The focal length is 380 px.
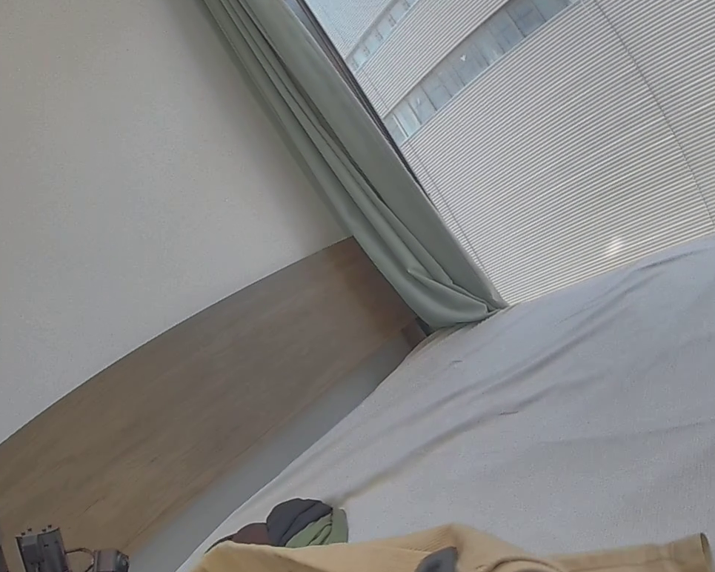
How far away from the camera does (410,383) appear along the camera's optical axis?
984 mm

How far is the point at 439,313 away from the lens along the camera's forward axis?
1.27m

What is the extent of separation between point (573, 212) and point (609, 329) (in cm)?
57.3

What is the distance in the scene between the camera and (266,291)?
1222 millimetres

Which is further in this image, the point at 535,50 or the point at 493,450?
the point at 535,50

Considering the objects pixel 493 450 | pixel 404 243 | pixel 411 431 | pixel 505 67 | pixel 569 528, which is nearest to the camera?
pixel 569 528

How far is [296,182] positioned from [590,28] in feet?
3.58

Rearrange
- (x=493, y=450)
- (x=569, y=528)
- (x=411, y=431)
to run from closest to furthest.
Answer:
(x=569, y=528) → (x=493, y=450) → (x=411, y=431)

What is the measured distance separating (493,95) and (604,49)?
34.9cm

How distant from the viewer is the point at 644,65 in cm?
75.3

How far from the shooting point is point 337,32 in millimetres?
1386

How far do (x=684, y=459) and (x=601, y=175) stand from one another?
0.93m

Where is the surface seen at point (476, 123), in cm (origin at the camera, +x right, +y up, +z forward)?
(34.7, 51.7, 113.8)

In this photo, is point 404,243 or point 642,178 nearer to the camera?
point 642,178

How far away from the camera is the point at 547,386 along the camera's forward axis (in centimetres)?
52.5

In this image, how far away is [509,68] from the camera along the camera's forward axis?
101.2 centimetres

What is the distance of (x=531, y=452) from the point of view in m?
0.40

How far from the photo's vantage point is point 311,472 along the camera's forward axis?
2.634 feet

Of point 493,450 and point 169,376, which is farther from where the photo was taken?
point 169,376

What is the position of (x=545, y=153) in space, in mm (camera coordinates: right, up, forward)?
(524, 407, 1019)

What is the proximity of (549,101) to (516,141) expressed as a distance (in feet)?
0.50

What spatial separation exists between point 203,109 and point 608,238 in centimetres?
146.7

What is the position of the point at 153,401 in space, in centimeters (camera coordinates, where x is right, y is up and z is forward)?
(-53.7, -27.2, 94.4)
